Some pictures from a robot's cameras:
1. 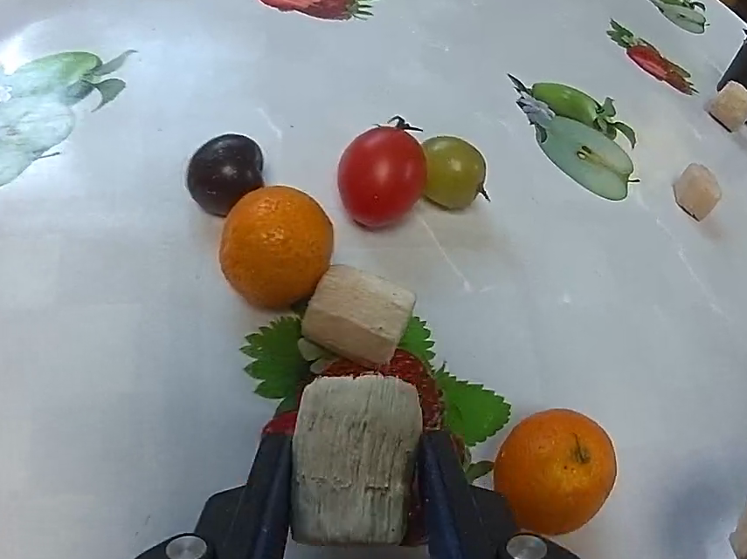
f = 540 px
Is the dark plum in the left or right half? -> Left.
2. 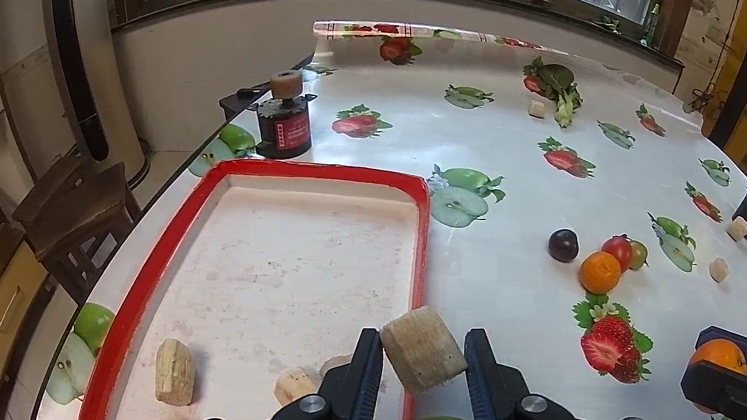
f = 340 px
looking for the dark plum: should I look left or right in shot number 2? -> Right.
